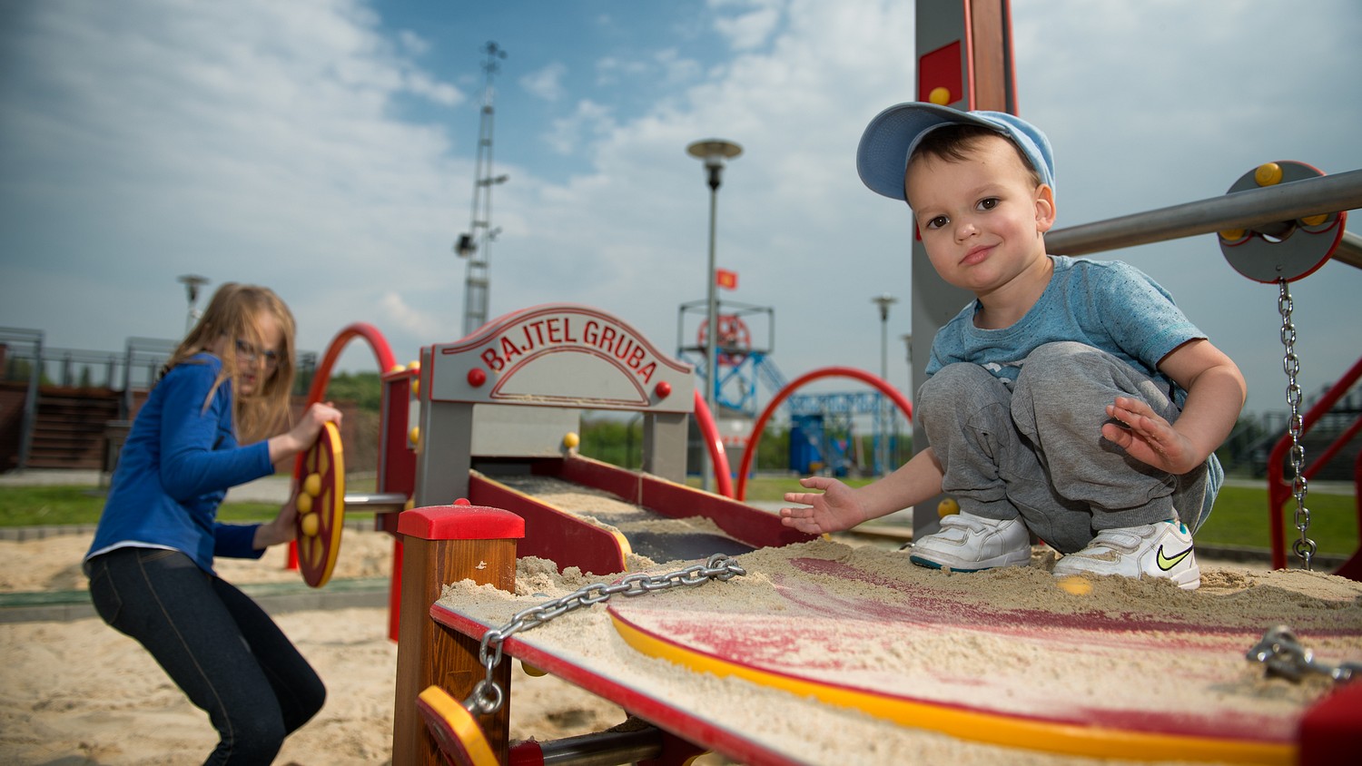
Between the white nike sneaker at (1138, 554) and the light blue baseball cap, the lens is nearest to the white nike sneaker.
Seen from the camera, the metal chain at (1294, 426) lies at a depth of 1.18 m.
The toddler boy has a depth from the camera of 1.03 m.
The estimated depth of the spot at (1155, 519) from the camera is 0.99 m.
Along the camera's viewing axis, the spot at (1020, 201) is 1.08 m out.
